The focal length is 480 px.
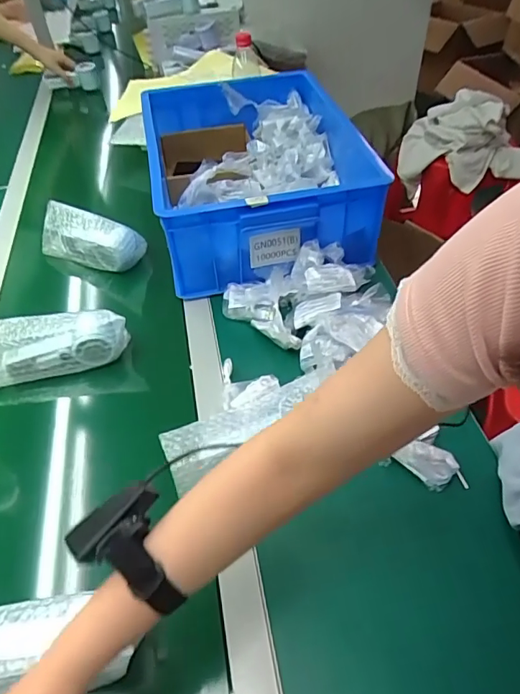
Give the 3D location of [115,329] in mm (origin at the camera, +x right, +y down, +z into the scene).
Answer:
(-198, -24, 661)

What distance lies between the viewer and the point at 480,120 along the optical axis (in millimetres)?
1313

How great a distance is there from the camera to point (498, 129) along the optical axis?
4.403ft

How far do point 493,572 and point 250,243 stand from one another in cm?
51.9

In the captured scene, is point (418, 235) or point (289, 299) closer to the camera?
point (289, 299)

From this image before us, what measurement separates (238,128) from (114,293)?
43.5 cm

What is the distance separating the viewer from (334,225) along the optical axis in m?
0.725

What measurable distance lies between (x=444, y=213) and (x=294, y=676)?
1355mm

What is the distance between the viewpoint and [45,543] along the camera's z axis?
33.28 inches

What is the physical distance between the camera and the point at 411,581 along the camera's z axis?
1.725ft

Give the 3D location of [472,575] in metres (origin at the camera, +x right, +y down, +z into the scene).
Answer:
(0.228, 0.245, 0.518)

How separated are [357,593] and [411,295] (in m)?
0.399

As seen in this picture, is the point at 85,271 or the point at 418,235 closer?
the point at 85,271

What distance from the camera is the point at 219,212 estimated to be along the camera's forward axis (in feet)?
2.169

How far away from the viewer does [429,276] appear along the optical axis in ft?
0.853

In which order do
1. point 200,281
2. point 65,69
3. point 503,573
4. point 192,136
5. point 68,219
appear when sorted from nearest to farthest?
point 503,573 < point 200,281 < point 68,219 < point 192,136 < point 65,69

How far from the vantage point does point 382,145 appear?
172.9cm

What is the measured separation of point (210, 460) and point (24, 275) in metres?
1.412

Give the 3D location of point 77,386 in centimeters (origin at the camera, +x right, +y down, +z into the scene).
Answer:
(-27.1, 5.9, 71.6)

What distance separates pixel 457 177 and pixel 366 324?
914 mm

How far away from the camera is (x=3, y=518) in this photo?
0.768 m

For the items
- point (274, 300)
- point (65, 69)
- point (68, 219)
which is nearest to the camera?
point (274, 300)

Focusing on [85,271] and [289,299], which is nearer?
[289,299]
